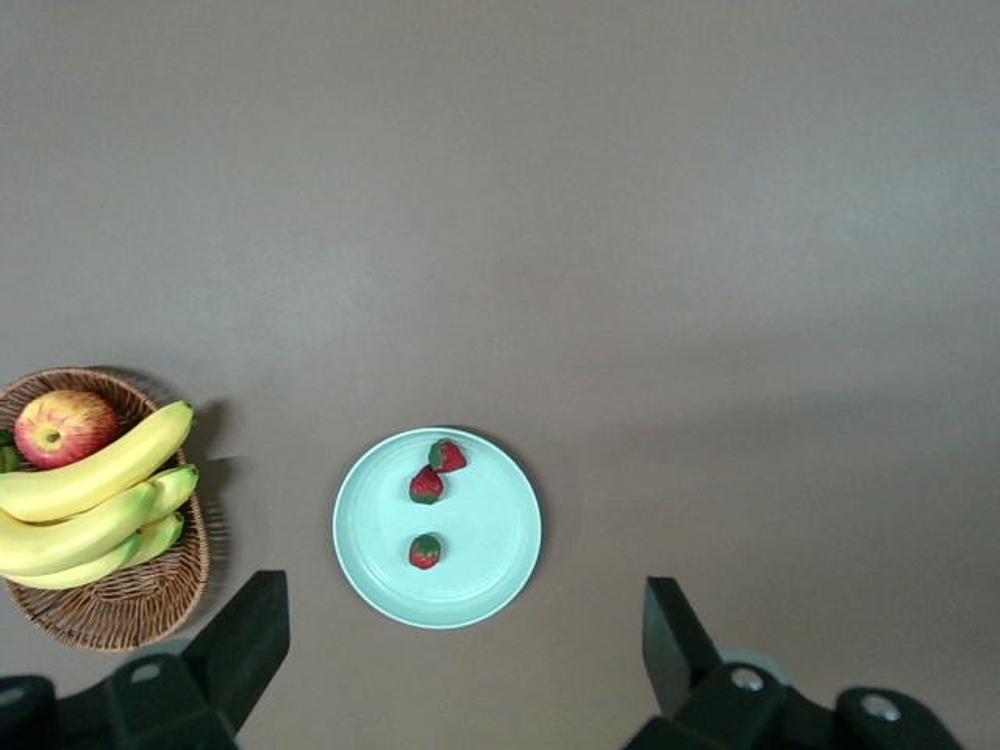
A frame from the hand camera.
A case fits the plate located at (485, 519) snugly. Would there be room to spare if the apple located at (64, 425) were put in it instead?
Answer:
yes
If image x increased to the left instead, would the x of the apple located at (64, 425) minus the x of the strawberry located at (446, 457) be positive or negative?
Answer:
positive
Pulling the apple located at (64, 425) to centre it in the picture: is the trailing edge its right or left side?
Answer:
left
